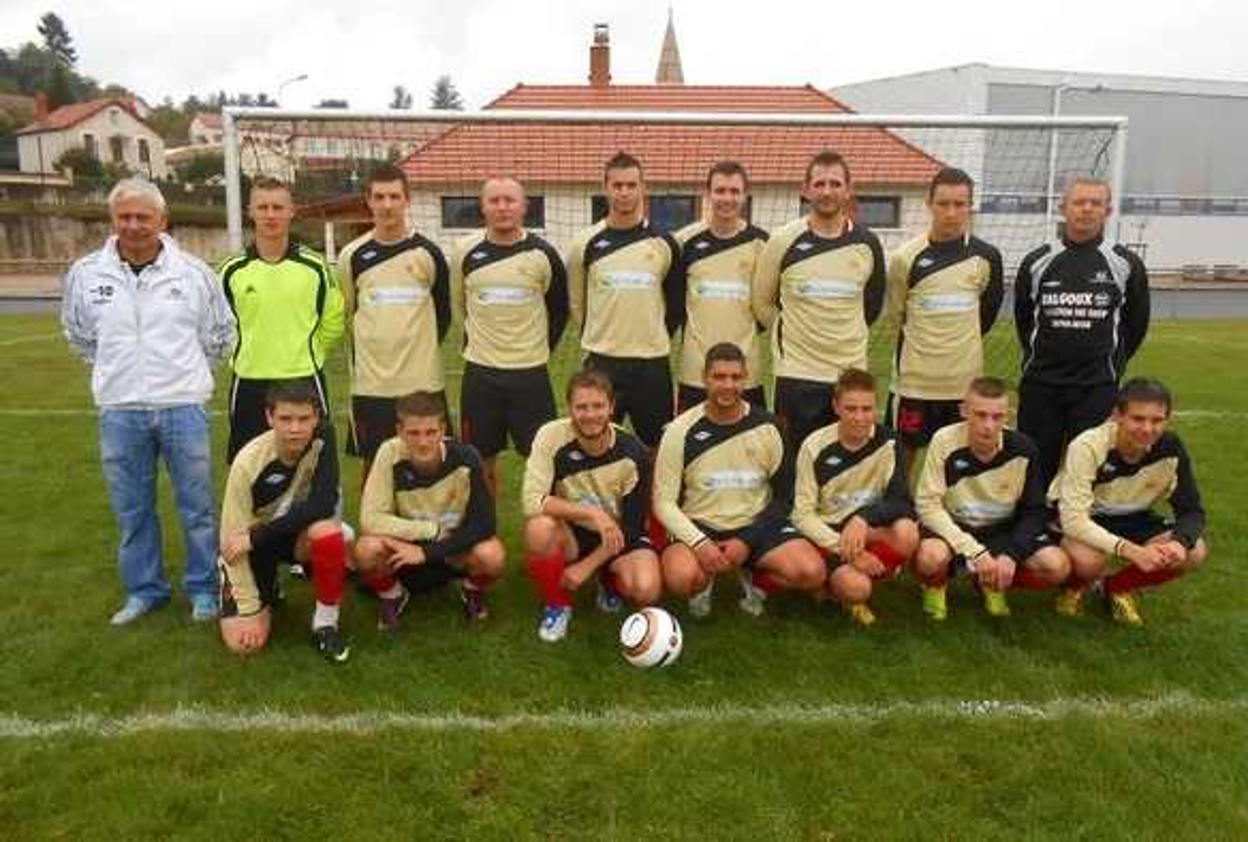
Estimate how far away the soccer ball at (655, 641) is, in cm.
334.0
